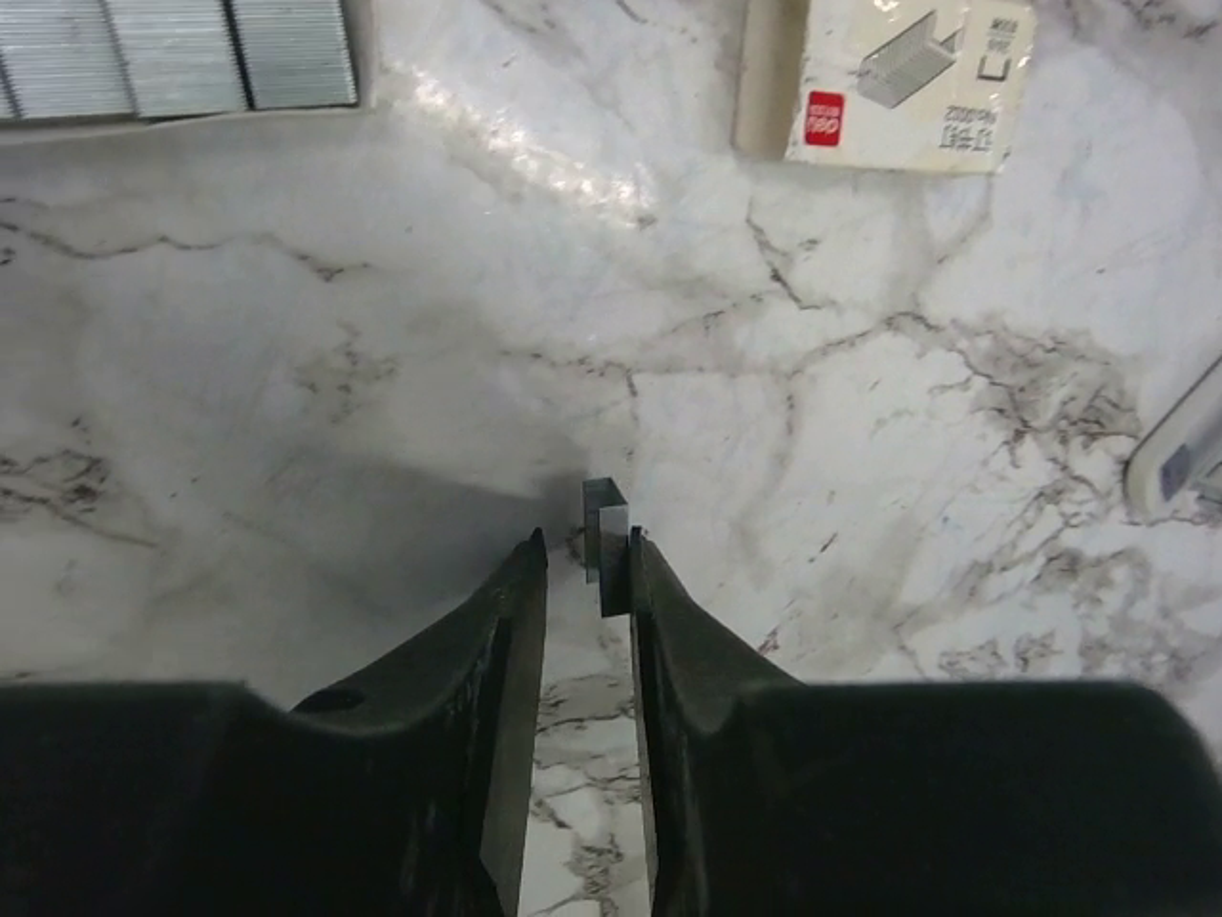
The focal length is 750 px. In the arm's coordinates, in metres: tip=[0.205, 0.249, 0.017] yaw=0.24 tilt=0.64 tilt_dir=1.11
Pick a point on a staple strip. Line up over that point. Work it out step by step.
Staple strip: pixel (608, 535)
Spot straight below the gripper: (585, 561)
Gap right in the picture ≈ 0.003 m
Gap up in the picture ≈ 0.007 m
Picture right, in the arm's axes = (cos(yaw), sin(yaw)) = (cos(0.24), sin(0.24)) = (0.971, 0.238)
Picture up, in the arm's axes = (-sin(yaw), cos(yaw)) = (-0.238, 0.971)
Move = gap right · picture right + gap up · picture up = 0.003 · (0.971, 0.238) + 0.007 · (-0.238, 0.971) = (0.001, 0.008) m
New position = tip + move = (0.205, 0.249) + (0.001, 0.008) = (0.206, 0.257) m
Distance to move = √(0.001² + 0.008²) = 0.008 m
Lined up before moving (within 0.02 m)? 0.008 < 0.02, so yes
